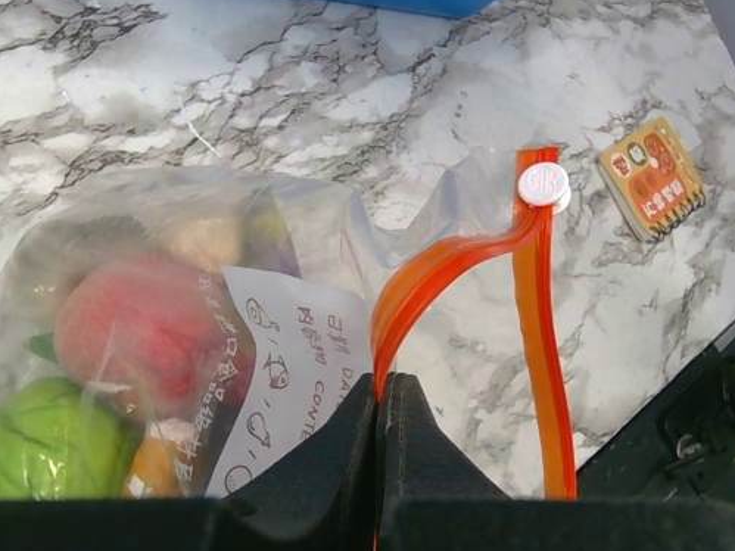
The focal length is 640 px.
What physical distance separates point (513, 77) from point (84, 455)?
1.304ft

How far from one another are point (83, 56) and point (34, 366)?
17.0 cm

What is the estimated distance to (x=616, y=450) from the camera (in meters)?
0.448

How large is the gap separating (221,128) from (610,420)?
33.2 centimetres

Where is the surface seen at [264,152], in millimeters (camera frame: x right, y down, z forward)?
(-60, -72, 386)

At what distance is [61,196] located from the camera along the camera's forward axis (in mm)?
331

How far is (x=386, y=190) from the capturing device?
417mm

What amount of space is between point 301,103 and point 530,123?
0.189 meters

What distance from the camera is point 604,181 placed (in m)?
0.513

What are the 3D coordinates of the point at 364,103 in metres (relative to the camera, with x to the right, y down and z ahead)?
(-0.001, -0.112, 0.427)

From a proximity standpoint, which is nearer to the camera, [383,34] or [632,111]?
[383,34]

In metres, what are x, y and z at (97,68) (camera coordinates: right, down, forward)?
(-0.143, -0.110, 0.356)

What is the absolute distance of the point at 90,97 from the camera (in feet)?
1.147

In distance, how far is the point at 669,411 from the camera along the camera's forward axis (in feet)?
1.550

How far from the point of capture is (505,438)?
40.9 centimetres

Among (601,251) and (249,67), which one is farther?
(601,251)

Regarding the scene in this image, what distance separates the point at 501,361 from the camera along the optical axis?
42.3cm

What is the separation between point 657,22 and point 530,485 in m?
0.461

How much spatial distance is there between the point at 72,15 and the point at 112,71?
3.5cm

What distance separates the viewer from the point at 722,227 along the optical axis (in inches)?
22.52

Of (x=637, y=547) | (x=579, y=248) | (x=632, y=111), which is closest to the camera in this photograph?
(x=637, y=547)

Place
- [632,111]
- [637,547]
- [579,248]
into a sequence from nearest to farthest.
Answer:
[637,547] < [579,248] < [632,111]

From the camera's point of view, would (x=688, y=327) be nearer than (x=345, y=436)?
No
